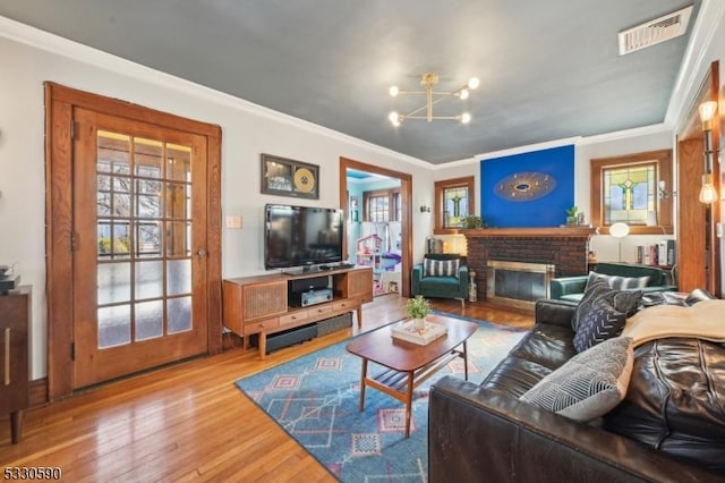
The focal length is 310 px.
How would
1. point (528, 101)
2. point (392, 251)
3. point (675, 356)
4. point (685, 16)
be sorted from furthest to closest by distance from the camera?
point (392, 251)
point (528, 101)
point (685, 16)
point (675, 356)

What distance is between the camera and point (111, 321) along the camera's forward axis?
2.40 metres

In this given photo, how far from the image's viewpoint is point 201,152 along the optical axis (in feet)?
9.34

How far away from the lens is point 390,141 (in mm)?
4383

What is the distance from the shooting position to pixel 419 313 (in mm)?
2260

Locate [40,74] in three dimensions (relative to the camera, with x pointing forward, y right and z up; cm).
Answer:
(209, -216, 112)

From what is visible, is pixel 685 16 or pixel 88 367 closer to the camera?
pixel 685 16

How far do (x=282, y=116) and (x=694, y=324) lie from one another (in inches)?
139

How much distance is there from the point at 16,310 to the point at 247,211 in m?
1.78

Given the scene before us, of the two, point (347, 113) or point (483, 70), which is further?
point (347, 113)

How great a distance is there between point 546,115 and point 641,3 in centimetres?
174

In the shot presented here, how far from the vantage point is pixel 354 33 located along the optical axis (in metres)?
2.01

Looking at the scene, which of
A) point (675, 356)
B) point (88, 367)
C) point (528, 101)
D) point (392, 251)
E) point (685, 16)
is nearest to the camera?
point (675, 356)

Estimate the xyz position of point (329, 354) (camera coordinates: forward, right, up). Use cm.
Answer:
(292, -31, -105)

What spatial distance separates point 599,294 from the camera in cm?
211

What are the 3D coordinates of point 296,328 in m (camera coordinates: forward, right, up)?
(3.21, -0.68, -0.89)

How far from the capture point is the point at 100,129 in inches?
91.7

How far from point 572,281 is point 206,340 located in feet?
13.2

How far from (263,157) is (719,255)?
3.65 meters

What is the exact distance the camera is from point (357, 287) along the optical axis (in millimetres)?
3725

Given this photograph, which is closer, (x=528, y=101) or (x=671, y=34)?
(x=671, y=34)

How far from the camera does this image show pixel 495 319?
13.5 ft

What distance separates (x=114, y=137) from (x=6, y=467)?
211 centimetres
